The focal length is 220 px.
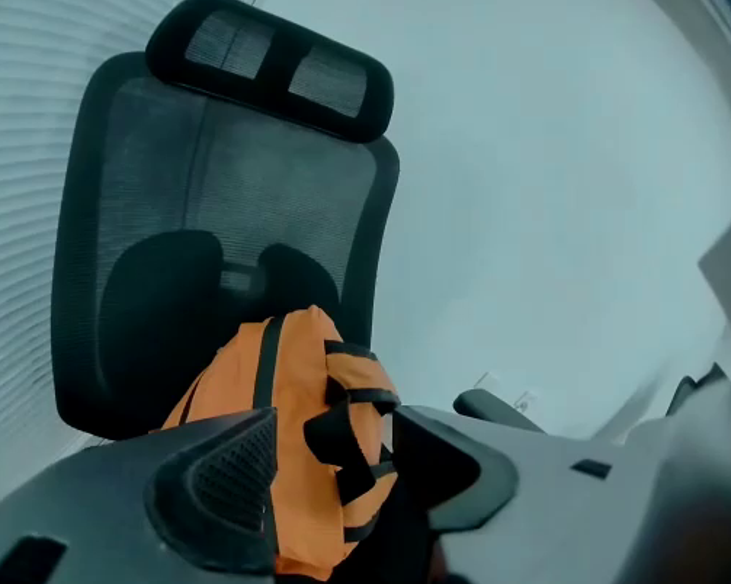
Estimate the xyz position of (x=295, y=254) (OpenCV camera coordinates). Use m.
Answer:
(-0.097, -0.053, 0.296)

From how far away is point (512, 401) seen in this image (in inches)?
33.87

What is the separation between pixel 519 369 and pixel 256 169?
104.1 cm

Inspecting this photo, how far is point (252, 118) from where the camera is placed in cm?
24.0

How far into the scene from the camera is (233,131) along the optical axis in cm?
22.6

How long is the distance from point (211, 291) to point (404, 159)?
53.6 cm

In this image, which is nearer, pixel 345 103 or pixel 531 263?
pixel 345 103

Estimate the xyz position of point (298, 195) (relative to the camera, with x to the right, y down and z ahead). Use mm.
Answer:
(-94, -142, 296)

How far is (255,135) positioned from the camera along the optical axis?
0.809 feet

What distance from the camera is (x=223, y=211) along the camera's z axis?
23.1 cm

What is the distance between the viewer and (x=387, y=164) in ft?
1.33

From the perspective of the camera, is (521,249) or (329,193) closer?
(329,193)

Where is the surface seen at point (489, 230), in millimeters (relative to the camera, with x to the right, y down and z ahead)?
(359, -178, 596)

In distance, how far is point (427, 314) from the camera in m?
0.68

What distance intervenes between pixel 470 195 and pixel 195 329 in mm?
680

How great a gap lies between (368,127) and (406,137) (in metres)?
0.24

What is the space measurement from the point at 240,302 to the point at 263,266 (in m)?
0.06

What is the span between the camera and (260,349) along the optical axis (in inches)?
5.25

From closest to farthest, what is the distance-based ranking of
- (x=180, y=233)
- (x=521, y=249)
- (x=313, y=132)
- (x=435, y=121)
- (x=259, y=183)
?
(x=180, y=233)
(x=259, y=183)
(x=313, y=132)
(x=435, y=121)
(x=521, y=249)

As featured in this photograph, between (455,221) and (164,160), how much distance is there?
639 millimetres

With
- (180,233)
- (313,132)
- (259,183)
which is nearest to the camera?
(180,233)

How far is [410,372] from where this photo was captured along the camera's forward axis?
743 mm

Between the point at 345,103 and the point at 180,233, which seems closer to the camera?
the point at 180,233
